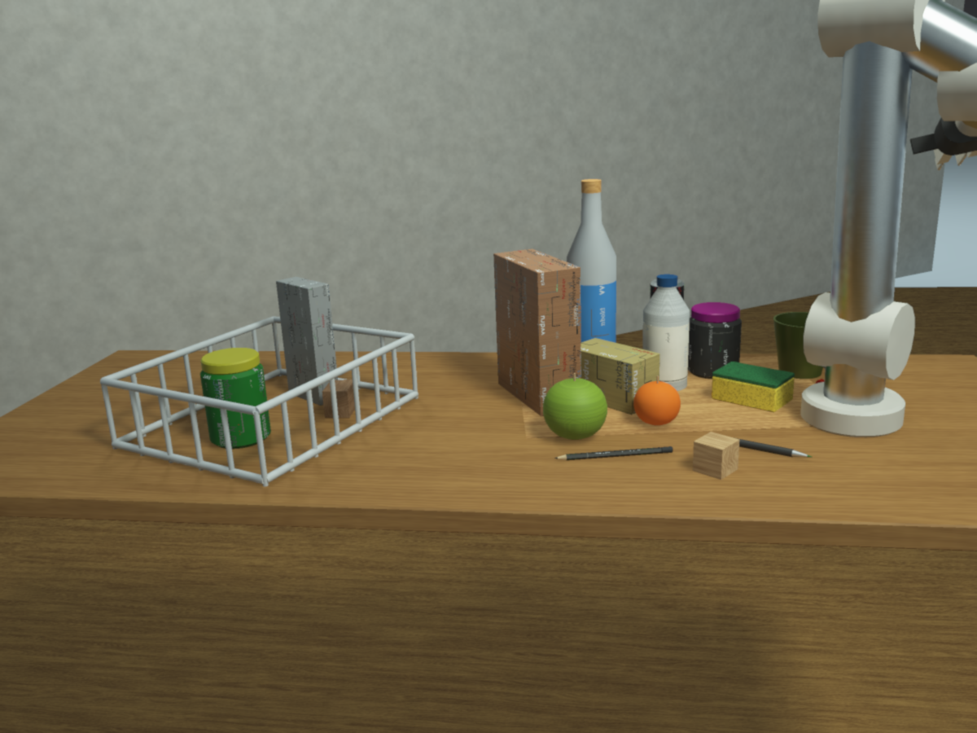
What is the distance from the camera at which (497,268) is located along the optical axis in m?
1.31

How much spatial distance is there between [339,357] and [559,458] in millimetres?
580

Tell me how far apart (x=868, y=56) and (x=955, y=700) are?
1.63 m

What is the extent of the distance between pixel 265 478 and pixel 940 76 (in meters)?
0.90

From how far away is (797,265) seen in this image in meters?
5.37

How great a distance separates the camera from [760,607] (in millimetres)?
2385

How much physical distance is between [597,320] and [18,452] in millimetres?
834

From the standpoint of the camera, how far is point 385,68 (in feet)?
12.69

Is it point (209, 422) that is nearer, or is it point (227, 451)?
point (227, 451)

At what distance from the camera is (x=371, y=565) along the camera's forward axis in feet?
8.75

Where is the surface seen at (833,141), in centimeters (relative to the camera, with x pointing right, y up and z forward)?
(203.1, 132.6, 524.1)

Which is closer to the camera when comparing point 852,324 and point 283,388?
point 852,324

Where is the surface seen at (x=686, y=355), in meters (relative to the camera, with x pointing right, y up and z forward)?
(0.293, 0.016, 1.317)

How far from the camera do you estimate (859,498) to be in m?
0.98

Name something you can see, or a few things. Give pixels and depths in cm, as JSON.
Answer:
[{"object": "box", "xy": [306, 332], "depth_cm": 129.6}, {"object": "jar", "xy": [713, 337], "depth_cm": 133.7}]

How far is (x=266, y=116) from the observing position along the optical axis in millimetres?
3686

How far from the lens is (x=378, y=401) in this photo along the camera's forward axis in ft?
4.10

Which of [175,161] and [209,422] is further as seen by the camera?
[175,161]
